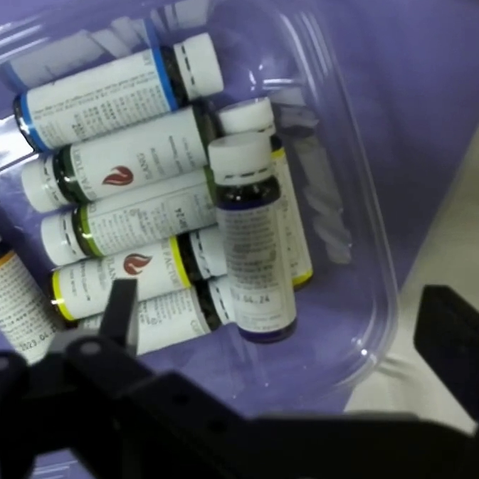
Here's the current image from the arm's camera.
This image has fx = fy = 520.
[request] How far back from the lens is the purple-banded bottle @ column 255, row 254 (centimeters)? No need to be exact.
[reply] 19 cm
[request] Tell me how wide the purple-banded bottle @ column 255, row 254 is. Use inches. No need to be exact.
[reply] 1 in
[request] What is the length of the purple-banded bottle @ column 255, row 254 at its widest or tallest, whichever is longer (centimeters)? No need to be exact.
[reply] 8 cm
